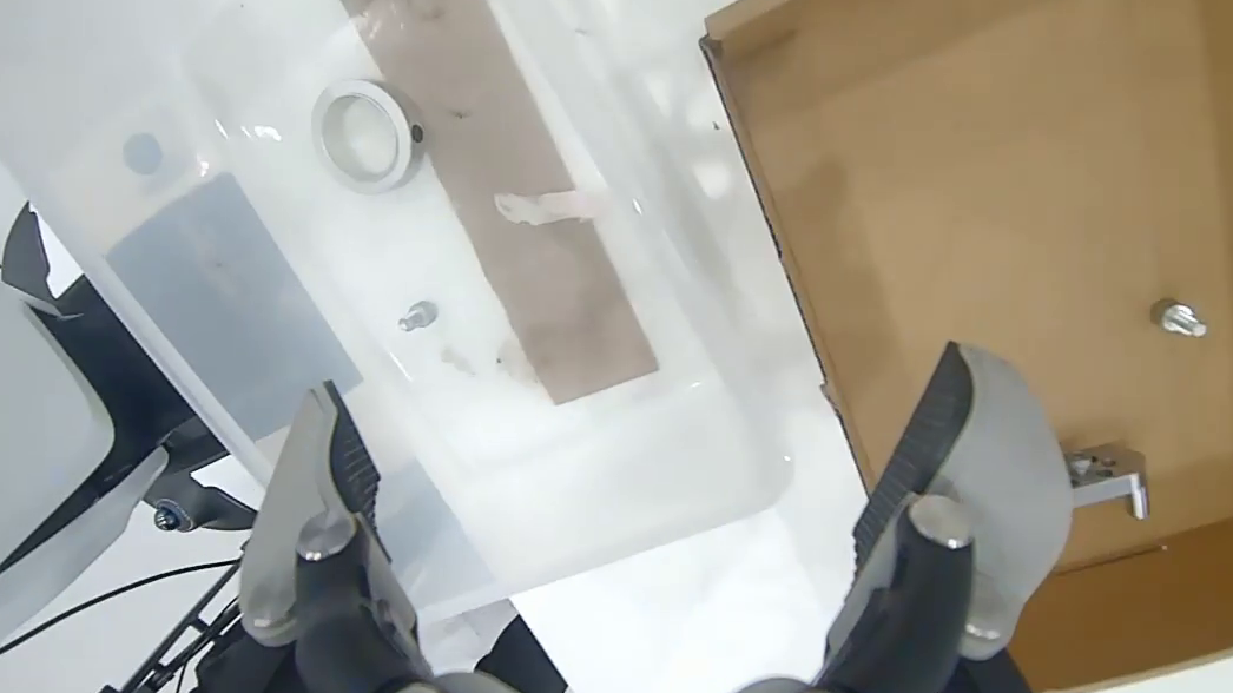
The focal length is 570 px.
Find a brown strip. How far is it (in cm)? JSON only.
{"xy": [423, 19], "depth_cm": 23.7}
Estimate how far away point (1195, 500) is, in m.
0.27
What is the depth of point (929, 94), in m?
0.22
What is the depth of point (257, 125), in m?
0.27
